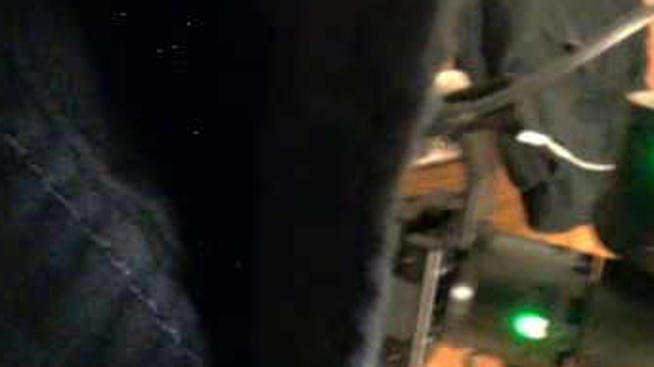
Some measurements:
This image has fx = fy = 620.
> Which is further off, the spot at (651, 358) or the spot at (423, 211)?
The spot at (423, 211) is deeper.
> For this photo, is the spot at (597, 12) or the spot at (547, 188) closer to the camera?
The spot at (547, 188) is closer to the camera.
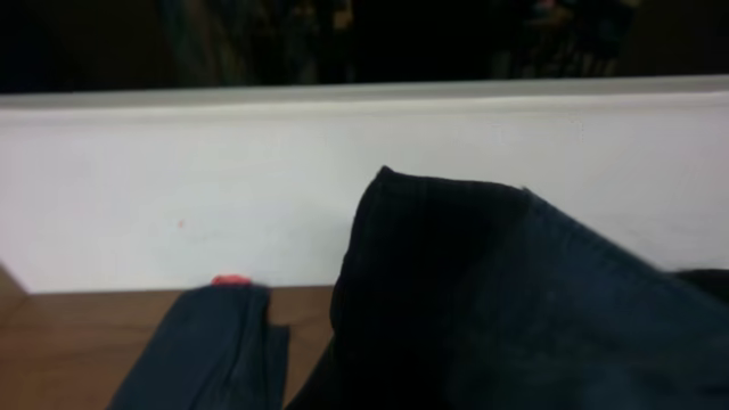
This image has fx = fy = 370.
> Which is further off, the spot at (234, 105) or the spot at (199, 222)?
The spot at (199, 222) is deeper.
